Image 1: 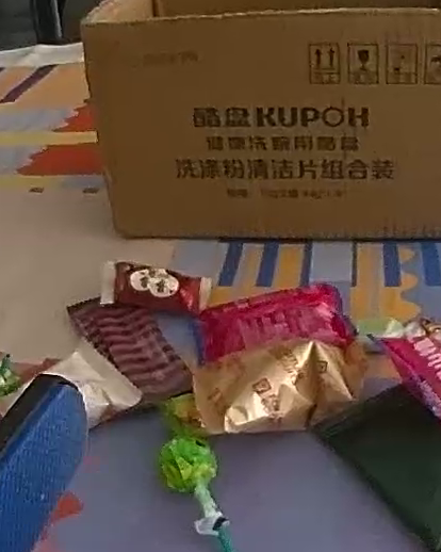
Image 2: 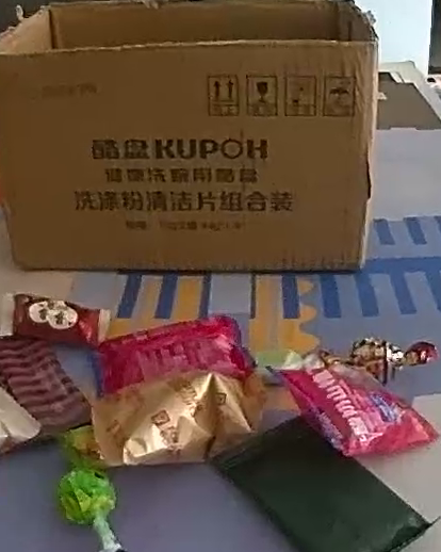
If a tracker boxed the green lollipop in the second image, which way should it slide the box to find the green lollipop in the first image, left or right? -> right
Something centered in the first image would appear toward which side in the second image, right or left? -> left
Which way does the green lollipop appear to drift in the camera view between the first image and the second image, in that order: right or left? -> left
